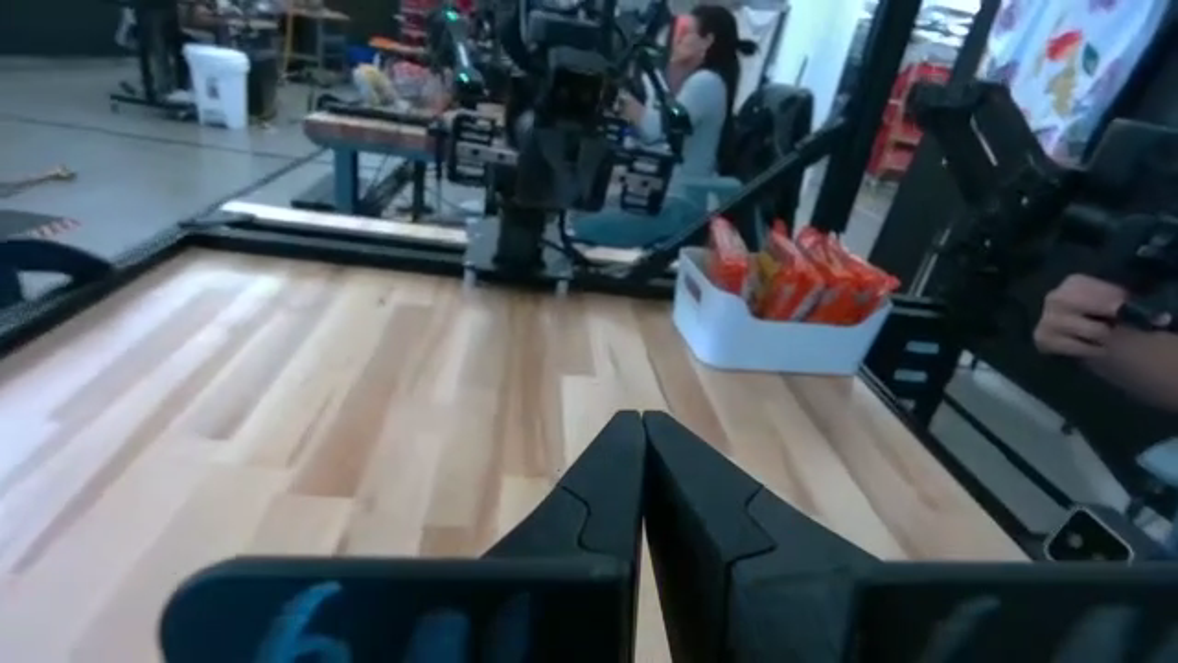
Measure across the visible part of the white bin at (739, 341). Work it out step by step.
Real size ≈ 20.0 cm
Edges: (675, 298), (863, 355)
Size in pixels = √((863 − 675)² + (355 − 298)²) = 196 px
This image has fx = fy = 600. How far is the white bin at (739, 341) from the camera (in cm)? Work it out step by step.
Distance = focal length × real size / size in pixels = 600 × 20.0 / 196 = 61.2 cm
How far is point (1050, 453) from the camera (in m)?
2.196
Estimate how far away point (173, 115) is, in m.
5.049
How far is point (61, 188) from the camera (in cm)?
327.5
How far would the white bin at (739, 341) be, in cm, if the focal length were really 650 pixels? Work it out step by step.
Distance = focal length × real size / size in pixels = 650 × 20.0 / 196 = 66.3 cm
